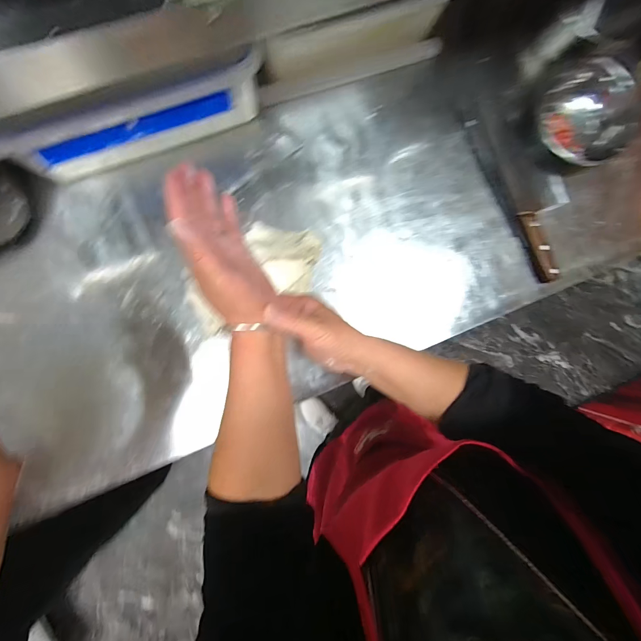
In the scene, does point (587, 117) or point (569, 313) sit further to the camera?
point (569, 313)

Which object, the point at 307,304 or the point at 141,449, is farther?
the point at 141,449

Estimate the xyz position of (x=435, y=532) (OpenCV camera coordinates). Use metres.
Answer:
(0.087, 0.160, 0.238)

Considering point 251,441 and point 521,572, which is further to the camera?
point 251,441

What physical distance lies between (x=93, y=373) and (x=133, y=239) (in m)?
0.22

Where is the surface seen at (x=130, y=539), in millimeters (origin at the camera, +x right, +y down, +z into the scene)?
(-705, 821, 1241)

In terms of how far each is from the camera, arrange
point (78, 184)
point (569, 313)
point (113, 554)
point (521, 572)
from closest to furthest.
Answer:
point (521, 572) < point (78, 184) < point (113, 554) < point (569, 313)

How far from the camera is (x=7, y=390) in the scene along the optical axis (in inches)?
20.47

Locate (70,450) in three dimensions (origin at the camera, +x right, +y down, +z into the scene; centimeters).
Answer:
(-38.6, 20.2, 52.1)

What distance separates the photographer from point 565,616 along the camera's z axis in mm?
163

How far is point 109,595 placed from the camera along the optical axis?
3.992 feet

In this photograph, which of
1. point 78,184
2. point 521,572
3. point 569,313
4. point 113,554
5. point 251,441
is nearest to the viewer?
point 521,572

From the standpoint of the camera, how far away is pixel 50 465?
0.53m

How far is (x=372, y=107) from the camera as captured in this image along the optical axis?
21.38 inches

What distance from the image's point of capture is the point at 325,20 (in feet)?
1.52

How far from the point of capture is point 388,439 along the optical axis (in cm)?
58.0

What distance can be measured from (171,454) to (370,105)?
2.200 feet

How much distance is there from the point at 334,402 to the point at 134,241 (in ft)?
3.24

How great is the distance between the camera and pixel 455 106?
0.56 meters

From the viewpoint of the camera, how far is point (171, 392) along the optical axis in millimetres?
547

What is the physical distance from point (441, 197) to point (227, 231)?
1.273 feet

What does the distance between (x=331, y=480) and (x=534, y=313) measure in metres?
1.18

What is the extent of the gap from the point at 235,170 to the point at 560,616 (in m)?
0.60
